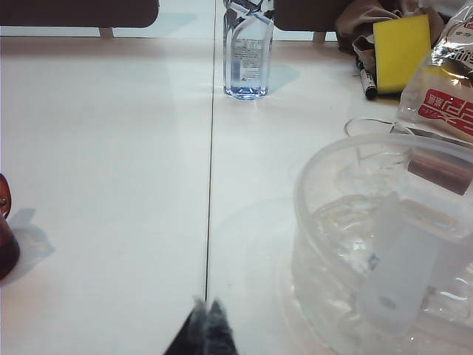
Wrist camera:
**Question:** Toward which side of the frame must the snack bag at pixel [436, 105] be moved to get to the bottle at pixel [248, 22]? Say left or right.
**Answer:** left

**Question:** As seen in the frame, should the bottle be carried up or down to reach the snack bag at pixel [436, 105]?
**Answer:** down

